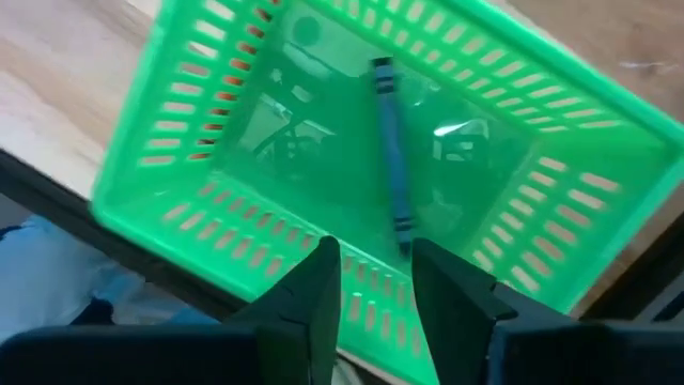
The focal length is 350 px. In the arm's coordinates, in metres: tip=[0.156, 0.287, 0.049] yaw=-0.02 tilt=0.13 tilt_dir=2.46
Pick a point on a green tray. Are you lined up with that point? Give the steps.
Green tray: at (374, 159)
Where the gripper would land: (383, 197)
Gap right in the image ≈ -0.004 m
Gap up in the image ≈ 0.018 m
Image right, in the arm's axes = (cos(yaw), sin(yaw)) = (cos(-0.02), sin(-0.02)) = (1.000, -0.020)
Image up, in the arm's axes = (-sin(yaw), cos(yaw)) = (0.020, 1.000)
Move = gap right × image right + gap up × image up = -0.004 × (1.000, -0.020) + 0.018 × (0.020, 1.000) = (-0.004, 0.018) m
New position = tip + move = (0.156, 0.287) + (-0.004, 0.018) = (0.152, 0.305) m
Length of the move = √((-0.004)² + 0.018²) = 0.018 m
Lined up (within 0.02 m)? 0.018 < 0.02, so yes
